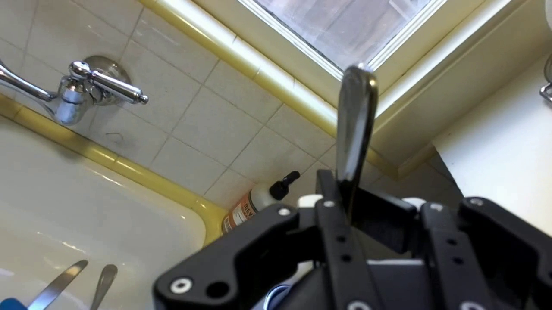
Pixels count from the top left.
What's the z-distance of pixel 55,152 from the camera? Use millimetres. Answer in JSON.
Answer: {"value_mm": 502}
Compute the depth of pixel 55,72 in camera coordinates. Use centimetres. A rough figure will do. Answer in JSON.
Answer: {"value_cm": 45}
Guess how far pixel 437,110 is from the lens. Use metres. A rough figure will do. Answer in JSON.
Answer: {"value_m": 0.47}
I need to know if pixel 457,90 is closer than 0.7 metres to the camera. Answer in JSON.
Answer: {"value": true}
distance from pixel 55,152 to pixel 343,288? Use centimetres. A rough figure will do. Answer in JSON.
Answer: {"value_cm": 57}
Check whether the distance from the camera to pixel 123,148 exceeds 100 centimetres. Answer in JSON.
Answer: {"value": false}
